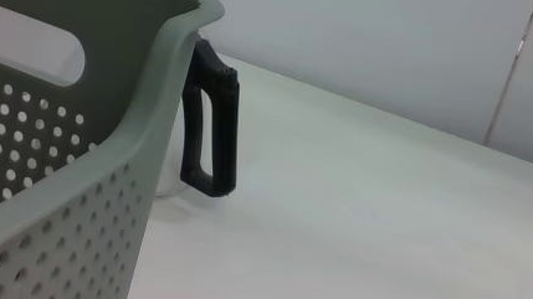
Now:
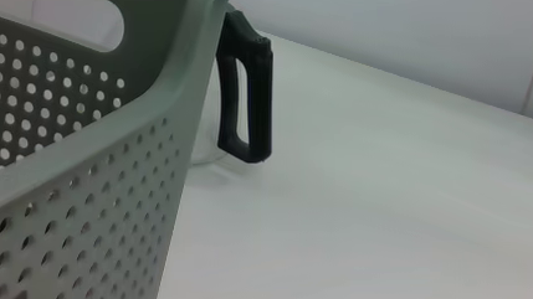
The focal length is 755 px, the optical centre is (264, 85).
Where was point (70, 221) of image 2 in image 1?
[19, 283]
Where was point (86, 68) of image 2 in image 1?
[42, 103]
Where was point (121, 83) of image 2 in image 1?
[80, 119]
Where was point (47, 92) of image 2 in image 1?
[0, 126]
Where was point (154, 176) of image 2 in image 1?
[114, 226]
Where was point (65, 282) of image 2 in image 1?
out of view
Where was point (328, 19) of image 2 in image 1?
[294, 44]
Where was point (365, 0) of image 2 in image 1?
[332, 27]
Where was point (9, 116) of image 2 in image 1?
out of view
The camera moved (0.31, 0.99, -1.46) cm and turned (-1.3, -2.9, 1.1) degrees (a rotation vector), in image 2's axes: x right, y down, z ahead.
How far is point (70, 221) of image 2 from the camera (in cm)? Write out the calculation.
In image 1: (19, 283)
Lens distortion: small
Corrected for the turn = (19, 283) rotated by (1.3, 2.9, -1.1) degrees = (65, 266)
Parallax in y = 266 - 221 = 45 px
Pixels from centre = 266 - 85 = 181 px
Depth = (focal length * move down - pixels from centre * move ahead) / parallax = (755 * 0.99 - 181 * (-1.46)) / 45 = (747.45 - (-264.26)) / 45 = 1011.71 / 45 = 22.5 cm
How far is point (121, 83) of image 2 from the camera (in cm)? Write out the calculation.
In image 1: (80, 119)
Lens distortion: small
Corrected for the turn = (80, 119) rotated by (1.3, 2.9, -1.1) degrees = (121, 105)
Parallax in y = 105 - 83 = 22 px
Pixels from centre = 105 - 85 = 20 px
Depth = (focal length * move down - pixels from centre * move ahead) / parallax = (755 * 0.99 - 20 * (-1.46)) / 22 = (747.45 - (-29.2)) / 22 = 776.65 / 22 = 35.3 cm
